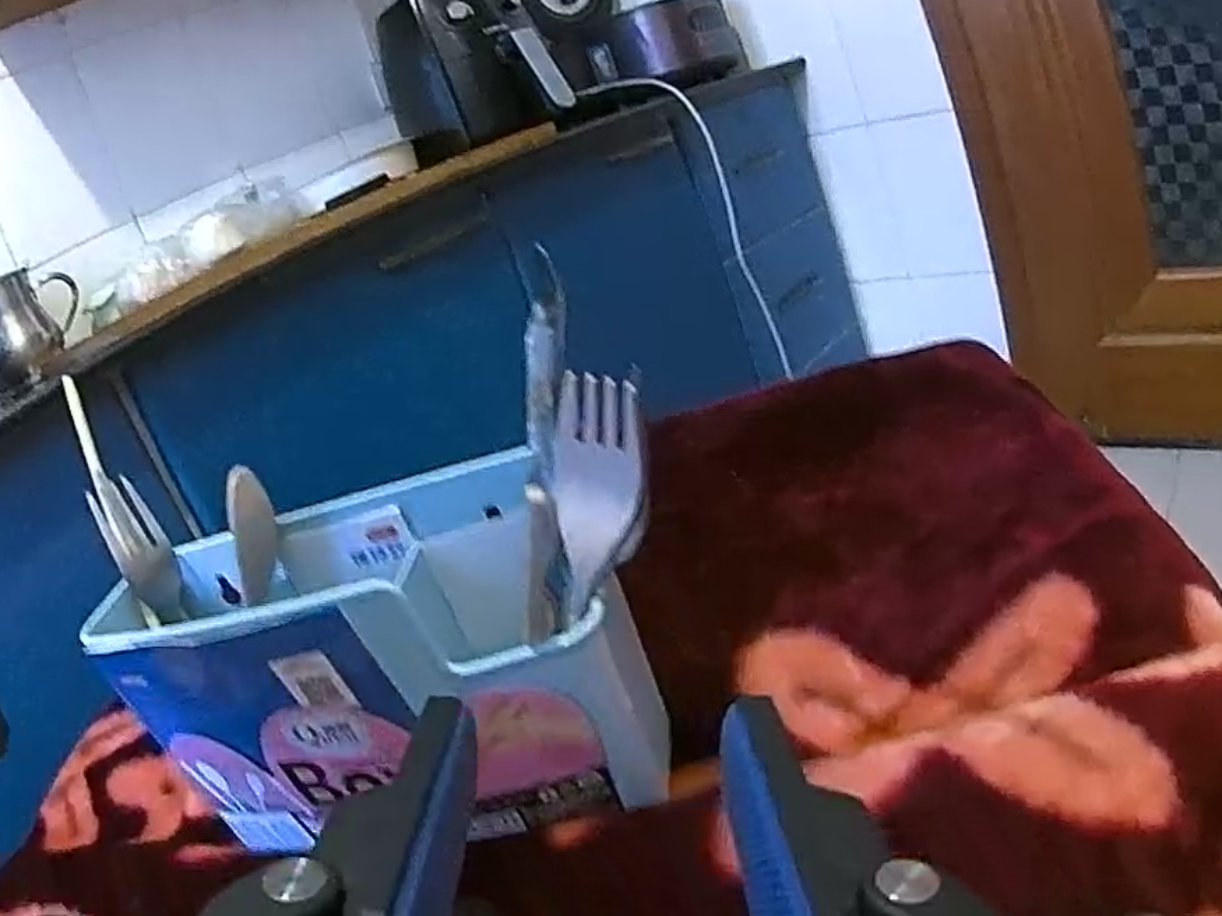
**Question:** How wide must the gripper open to fit around the fork at [602, 425]? In cm, please. Number only.
**Answer:** 2.8

**Question:** Length of the fork at [602, 425]? In cm, please. Number only.
**Answer:** 6.4

**Question:** the depth at the fork at [602, 425]? In cm, please. Number only.
**Answer:** 24.5

**Question:** Range to the pale blue divided utensil box? In cm, please. Number only.
**Answer:** 25.1

